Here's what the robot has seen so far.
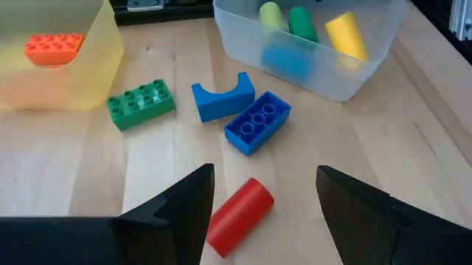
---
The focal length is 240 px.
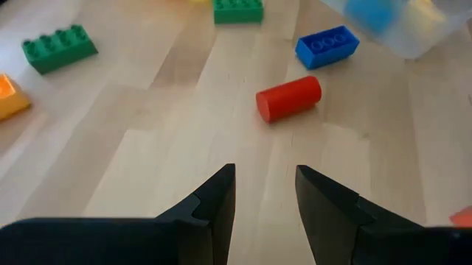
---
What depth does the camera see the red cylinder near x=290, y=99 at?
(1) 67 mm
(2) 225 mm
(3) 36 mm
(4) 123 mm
2
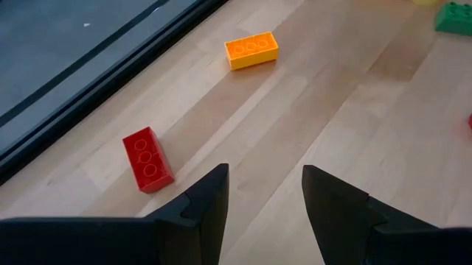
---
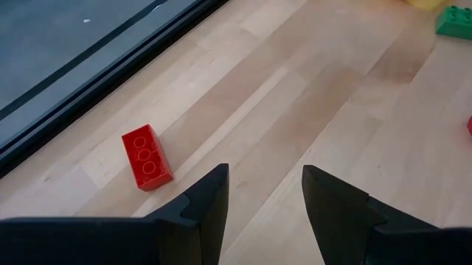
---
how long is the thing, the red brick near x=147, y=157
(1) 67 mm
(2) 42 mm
1
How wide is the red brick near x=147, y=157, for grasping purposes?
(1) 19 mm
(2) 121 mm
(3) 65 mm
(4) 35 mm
4
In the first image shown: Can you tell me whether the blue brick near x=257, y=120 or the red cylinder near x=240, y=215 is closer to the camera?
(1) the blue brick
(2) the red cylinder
2
